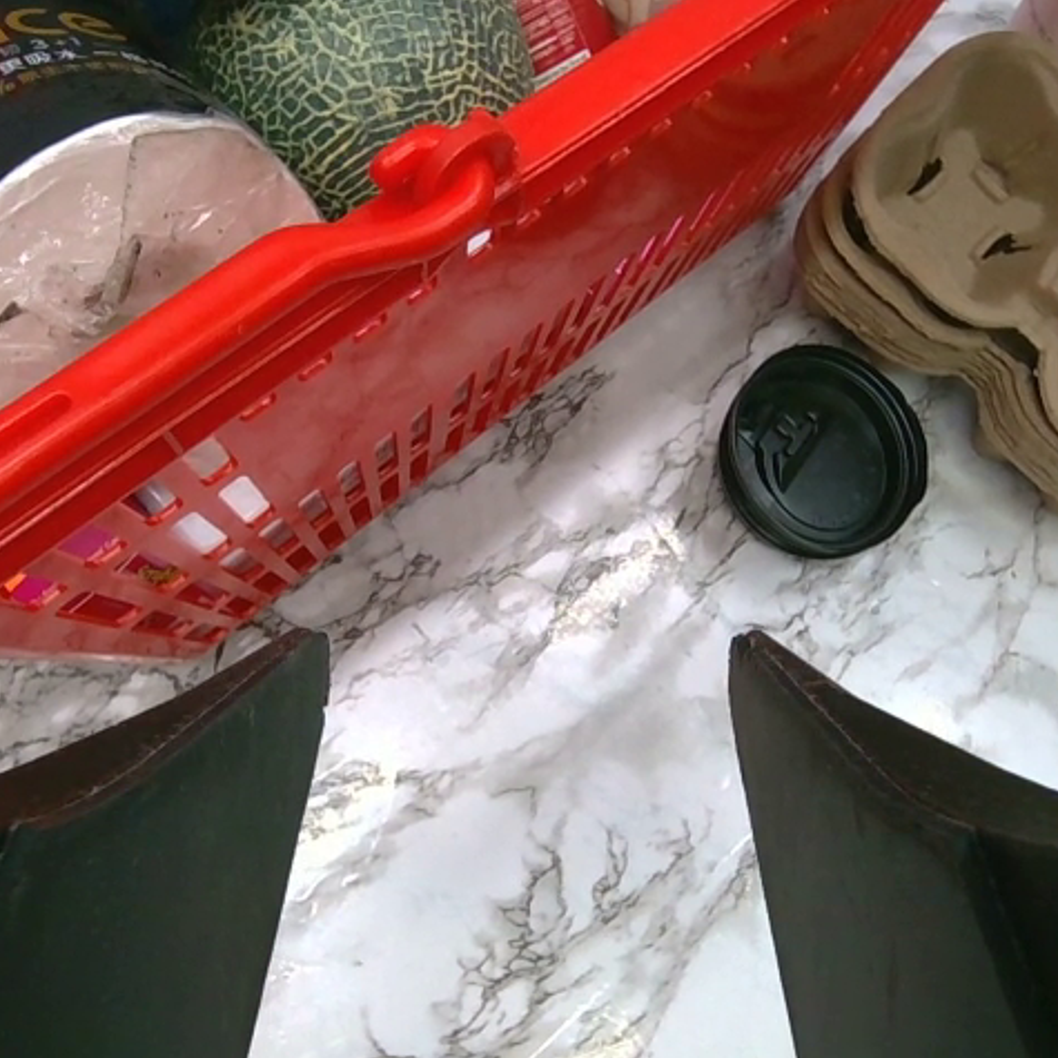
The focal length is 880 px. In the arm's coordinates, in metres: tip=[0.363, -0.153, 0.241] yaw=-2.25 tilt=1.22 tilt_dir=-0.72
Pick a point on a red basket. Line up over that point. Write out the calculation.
Red basket: pixel (598, 208)
Spot straight below the gripper: (481, 765)
Offset right in the image ≈ 0.022 m
Offset up in the image ≈ 0.131 m
Image right, in the arm's axes = (cos(yaw), sin(yaw)) = (cos(-2.25), sin(-2.25)) = (-0.628, -0.778)
Image up, in the arm's axes = (-sin(yaw), cos(yaw)) = (0.778, -0.628)
Move = offset right · image right + offset up · image up = 0.022 · (-0.628, -0.778) + 0.131 · (0.778, -0.628) = (0.088, -0.099) m
New position = tip + move = (0.363, -0.153) + (0.088, -0.099) = (0.451, -0.252) m
Distance to move = √(0.088² + (-0.099)²) = 0.132 m
Lined up to begin with (within 0.02 m)? 0.132 ≥ 0.02, so no
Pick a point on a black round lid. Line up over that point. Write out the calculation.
Black round lid: pixel (820, 439)
Spot straight below the gripper: (481, 765)
Offset right in the image ≈ 0.146 m
Offset up in the image ≈ 0.139 m
Image right, in the arm's axes = (cos(yaw), sin(yaw)) = (cos(-2.25), sin(-2.25)) = (-0.628, -0.778)
Image up, in the arm's axes = (-sin(yaw), cos(yaw)) = (0.778, -0.628)
Move = offset right · image right + offset up · image up = 0.146 · (-0.628, -0.778) + 0.139 · (0.778, -0.628) = (0.016, -0.201) m
New position = tip + move = (0.363, -0.153) + (0.016, -0.201) = (0.379, -0.354) m
Distance to move = √(0.016² + (-0.201)²) = 0.202 m
Lined up to begin with (within 0.02 m)? 0.202 ≥ 0.02, so no
